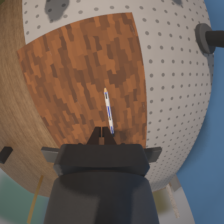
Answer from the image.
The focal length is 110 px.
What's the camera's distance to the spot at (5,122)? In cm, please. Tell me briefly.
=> Seen from the camera, the spot at (5,122) lies at a depth of 112.0 cm.
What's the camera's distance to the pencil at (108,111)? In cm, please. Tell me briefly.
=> Seen from the camera, the pencil at (108,111) lies at a depth of 23.2 cm.
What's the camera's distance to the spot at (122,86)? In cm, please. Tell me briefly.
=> Seen from the camera, the spot at (122,86) lies at a depth of 21.6 cm.
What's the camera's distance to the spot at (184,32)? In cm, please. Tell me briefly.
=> Seen from the camera, the spot at (184,32) lies at a depth of 16.2 cm.
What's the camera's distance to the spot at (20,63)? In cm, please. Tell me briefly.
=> Seen from the camera, the spot at (20,63) lies at a depth of 15.7 cm.
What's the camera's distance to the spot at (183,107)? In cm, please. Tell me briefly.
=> Seen from the camera, the spot at (183,107) lies at a depth of 26.2 cm.
